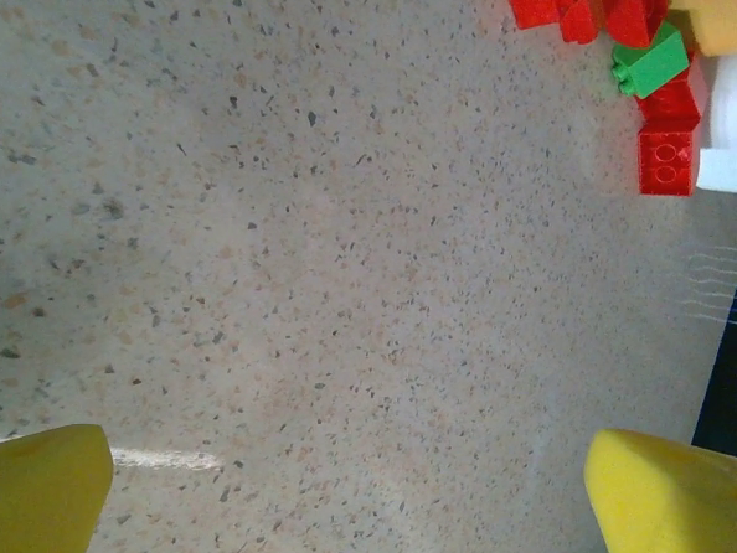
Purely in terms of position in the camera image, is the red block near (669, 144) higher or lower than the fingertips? Higher
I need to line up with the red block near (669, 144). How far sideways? 8.5 in right
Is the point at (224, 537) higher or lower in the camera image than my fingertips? Lower
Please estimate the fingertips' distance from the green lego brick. Around 11.6 in
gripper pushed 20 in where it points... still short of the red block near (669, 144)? No
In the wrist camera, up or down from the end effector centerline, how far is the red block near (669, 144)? 0.2 in up
